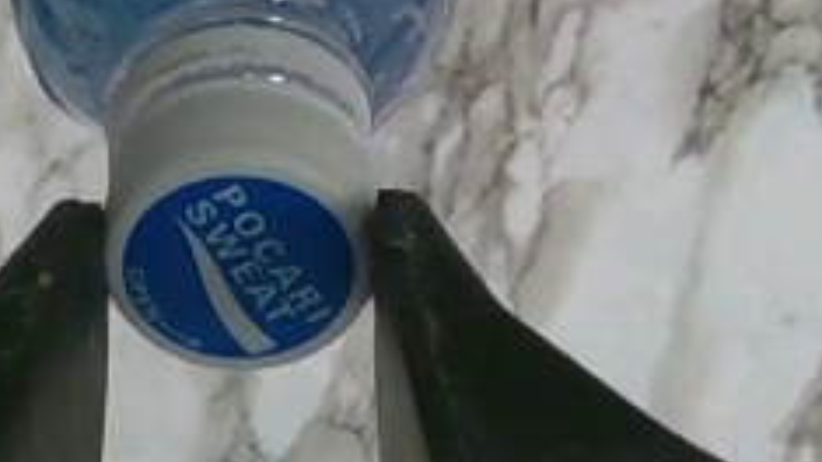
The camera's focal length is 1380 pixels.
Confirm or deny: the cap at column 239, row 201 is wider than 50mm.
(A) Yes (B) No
(B) No
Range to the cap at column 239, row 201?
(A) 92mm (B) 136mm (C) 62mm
(B) 136mm
